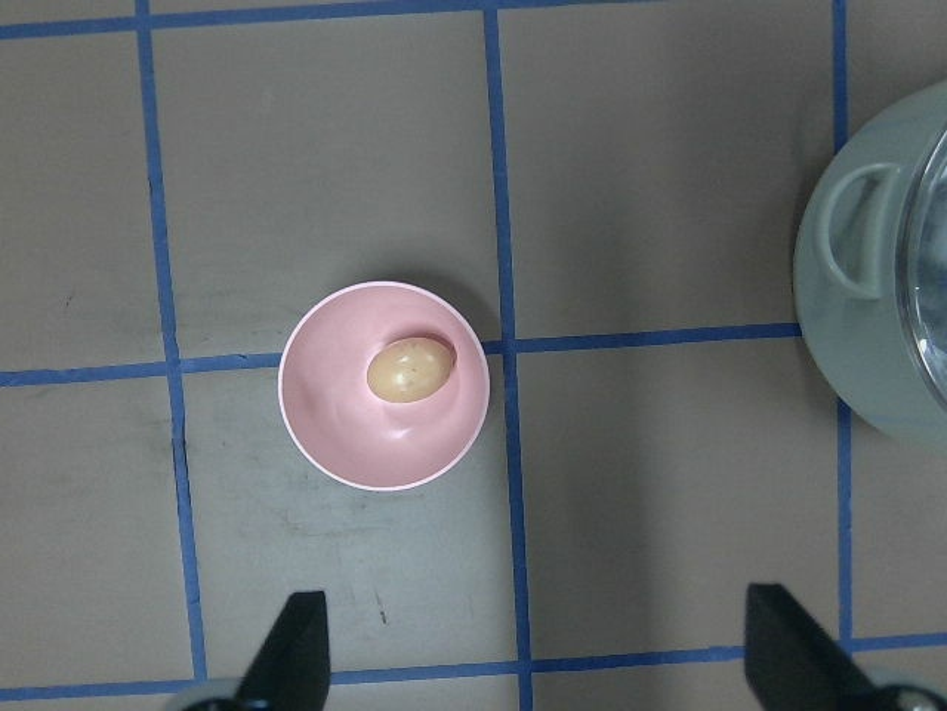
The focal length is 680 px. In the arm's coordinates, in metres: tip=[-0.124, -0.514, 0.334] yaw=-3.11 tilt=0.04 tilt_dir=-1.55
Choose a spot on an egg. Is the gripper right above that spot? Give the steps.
Egg: at (409, 371)
Spot straight below the gripper: (495, 408)
Offset right in the image ≈ -0.058 m
Offset up in the image ≈ 0.031 m
Image right, in the arm's axes = (cos(yaw), sin(yaw)) = (cos(-3.11), sin(-3.11)) = (-1.000, -0.032)
Image up, in the arm's axes = (-sin(yaw), cos(yaw)) = (0.032, -1.000)
Move = offset right × image right + offset up × image up = -0.058 × (-1.000, -0.032) + 0.031 × (0.032, -1.000) = (0.059, -0.029) m
Goal = tip + move = (-0.124, -0.514) + (0.059, -0.029) = (-0.065, -0.543) m
Distance to move = √(0.059² + (-0.029)²) = 0.066 m
Lined up (within 0.02 m)? 0.066 ≥ 0.02, so no
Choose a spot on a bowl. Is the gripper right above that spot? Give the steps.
Bowl: at (376, 445)
Spot straight below the gripper: (495, 408)
Offset right in the image ≈ -0.084 m
Offset up in the image ≈ -0.023 m
Image right, in the arm's axes = (cos(yaw), sin(yaw)) = (cos(-3.11), sin(-3.11)) = (-1.000, -0.032)
Image up, in the arm's axes = (-sin(yaw), cos(yaw)) = (0.032, -1.000)
Move = offset right × image right + offset up × image up = -0.084 × (-1.000, -0.032) + (-0.023) × (0.032, -1.000) = (0.083, 0.026) m
Goal = tip + move = (-0.124, -0.514) + (0.083, 0.026) = (-0.041, -0.488) m
Distance to move = √(0.083² + 0.026²) = 0.087 m
Lined up (within 0.02 m)? 0.087 ≥ 0.02, so no
